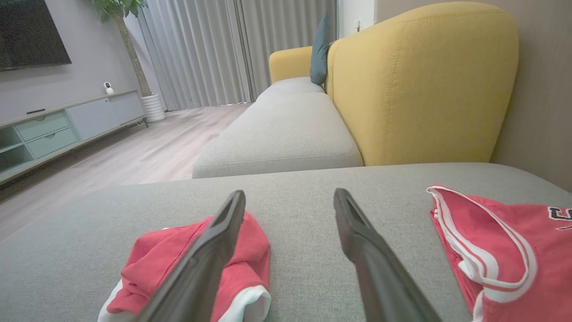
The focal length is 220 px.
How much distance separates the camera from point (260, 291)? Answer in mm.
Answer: approx. 174 mm
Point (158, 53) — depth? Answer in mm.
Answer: approx. 3500 mm
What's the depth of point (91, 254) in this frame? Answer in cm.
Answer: approx. 33.3 cm
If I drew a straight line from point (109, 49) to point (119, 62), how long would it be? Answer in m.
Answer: approx. 0.179 m
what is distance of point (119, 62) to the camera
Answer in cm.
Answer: approx. 291.2 cm
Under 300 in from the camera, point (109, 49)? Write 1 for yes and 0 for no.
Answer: 1
